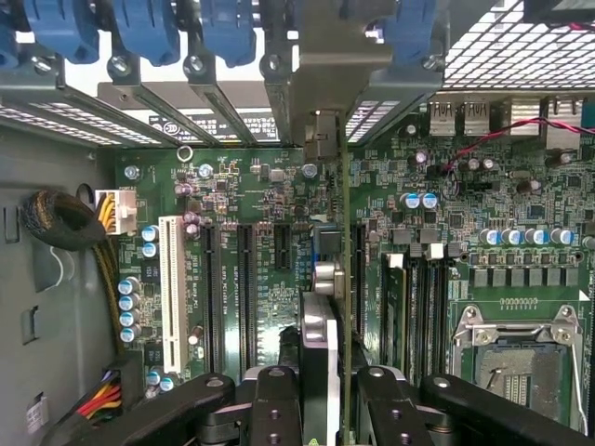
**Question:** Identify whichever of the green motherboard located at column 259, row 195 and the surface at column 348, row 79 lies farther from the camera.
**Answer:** green motherboard located at column 259, row 195

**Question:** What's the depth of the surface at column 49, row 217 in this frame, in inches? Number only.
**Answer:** 5.7

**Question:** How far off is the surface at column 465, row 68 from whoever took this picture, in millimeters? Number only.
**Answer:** 138

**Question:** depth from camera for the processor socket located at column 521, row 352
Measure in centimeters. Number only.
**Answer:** 20.9

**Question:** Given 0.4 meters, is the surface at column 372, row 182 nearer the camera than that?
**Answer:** yes

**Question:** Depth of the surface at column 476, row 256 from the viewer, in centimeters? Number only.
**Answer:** 20.7

